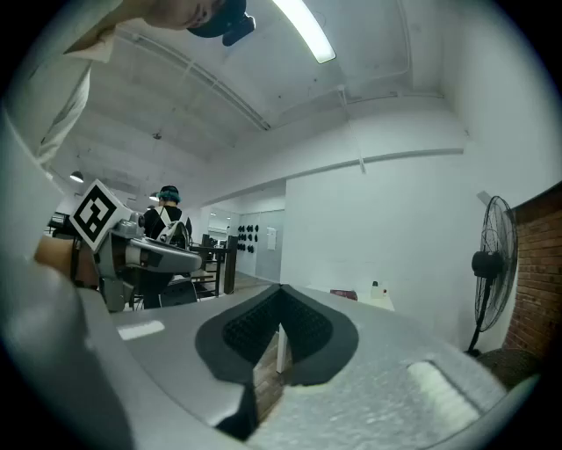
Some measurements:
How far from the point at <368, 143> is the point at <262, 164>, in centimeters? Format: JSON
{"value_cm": 155}

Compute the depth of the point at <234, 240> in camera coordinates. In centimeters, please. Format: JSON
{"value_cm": 239}

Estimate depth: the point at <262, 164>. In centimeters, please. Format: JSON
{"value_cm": 209}

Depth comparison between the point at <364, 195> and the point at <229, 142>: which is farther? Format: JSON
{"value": "point at <229, 142>"}

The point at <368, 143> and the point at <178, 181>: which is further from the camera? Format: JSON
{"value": "point at <178, 181>"}

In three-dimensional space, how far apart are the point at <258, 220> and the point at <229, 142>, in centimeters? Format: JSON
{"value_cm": 253}

